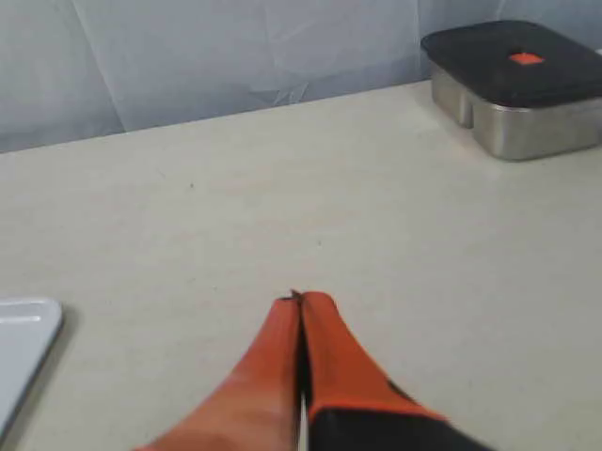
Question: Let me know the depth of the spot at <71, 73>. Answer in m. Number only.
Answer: 0.676

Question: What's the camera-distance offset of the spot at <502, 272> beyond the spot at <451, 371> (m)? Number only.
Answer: 0.061

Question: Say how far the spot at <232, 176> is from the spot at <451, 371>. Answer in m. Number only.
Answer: 0.318

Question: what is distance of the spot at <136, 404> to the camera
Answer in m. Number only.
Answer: 0.301

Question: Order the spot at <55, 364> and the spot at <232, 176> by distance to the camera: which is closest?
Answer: spot at <55, 364>

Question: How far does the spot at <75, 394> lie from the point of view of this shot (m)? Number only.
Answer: 0.314

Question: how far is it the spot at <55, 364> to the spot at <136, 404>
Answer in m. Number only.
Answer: 0.080

